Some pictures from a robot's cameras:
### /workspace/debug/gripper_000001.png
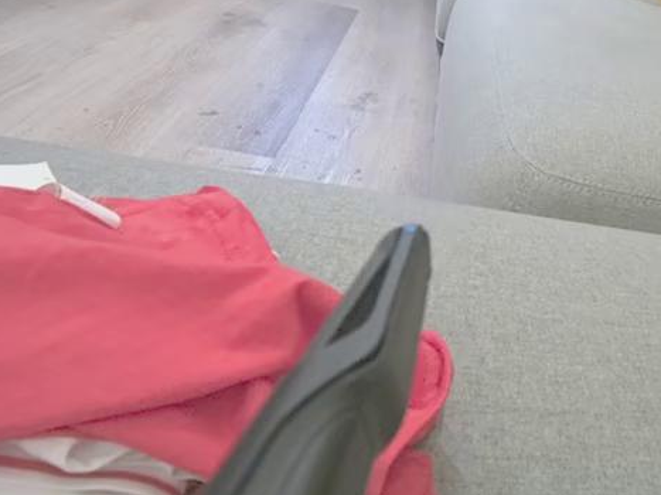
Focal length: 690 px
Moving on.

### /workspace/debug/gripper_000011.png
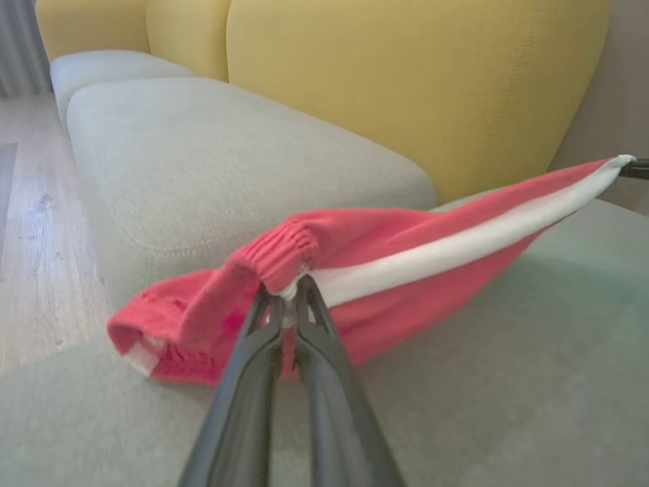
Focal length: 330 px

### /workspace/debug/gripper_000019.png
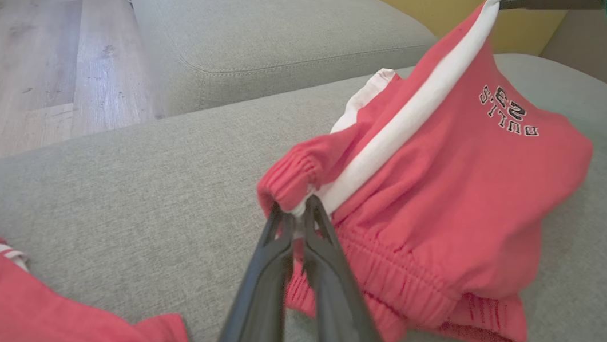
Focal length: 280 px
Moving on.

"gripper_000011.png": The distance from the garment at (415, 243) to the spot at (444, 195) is 58.2 cm.
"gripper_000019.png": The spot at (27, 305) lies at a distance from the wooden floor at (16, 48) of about 154.5 cm.
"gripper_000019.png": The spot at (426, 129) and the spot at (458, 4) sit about 60.5 cm from each other.
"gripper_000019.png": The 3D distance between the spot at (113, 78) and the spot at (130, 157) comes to 98.6 cm.
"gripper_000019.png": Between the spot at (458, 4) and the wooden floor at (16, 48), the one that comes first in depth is the spot at (458, 4).
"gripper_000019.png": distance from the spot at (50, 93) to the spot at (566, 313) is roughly 126.8 cm
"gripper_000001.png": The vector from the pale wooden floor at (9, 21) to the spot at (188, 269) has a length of 161.3 cm.
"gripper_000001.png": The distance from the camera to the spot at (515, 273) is 33.5 cm.
